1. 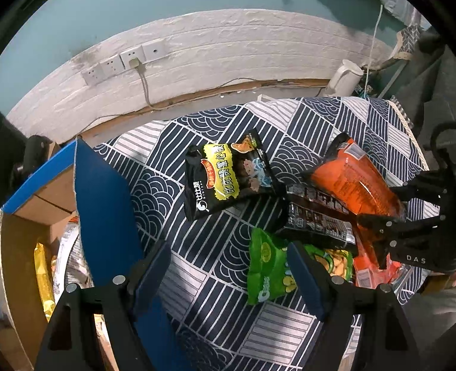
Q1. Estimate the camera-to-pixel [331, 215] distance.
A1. 17.7 cm

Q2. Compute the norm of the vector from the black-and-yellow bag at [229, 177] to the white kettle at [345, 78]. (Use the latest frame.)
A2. 83.7 cm

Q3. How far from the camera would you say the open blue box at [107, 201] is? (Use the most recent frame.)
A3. 14.9 cm

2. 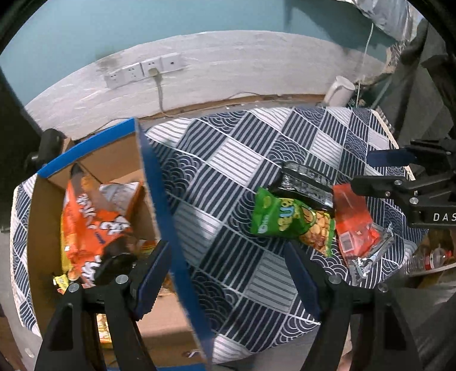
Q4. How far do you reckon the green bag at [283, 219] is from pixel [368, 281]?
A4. 19.8 cm

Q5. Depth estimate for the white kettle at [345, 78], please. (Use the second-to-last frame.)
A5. 60.7 cm

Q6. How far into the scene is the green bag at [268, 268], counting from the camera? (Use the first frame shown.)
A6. 15.7 cm

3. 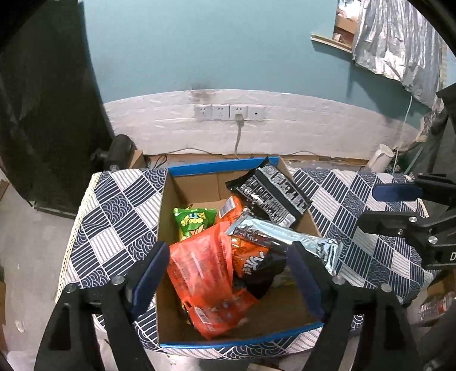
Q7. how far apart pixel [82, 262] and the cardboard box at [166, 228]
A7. 25.2 cm

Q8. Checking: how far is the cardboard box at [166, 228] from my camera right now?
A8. 27.9 cm

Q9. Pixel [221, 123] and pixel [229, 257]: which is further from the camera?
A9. pixel [221, 123]

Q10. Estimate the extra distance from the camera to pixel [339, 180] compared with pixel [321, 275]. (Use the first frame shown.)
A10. 10.1 cm

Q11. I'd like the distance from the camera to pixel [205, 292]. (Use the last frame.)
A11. 20.2 cm

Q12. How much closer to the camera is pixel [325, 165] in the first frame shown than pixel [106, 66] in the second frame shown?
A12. 31.4 cm

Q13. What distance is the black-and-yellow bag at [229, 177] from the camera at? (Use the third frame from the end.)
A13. 19.6 cm

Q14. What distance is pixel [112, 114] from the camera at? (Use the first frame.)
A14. 67.3 cm

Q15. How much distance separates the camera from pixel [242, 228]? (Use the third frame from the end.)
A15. 20.7 cm

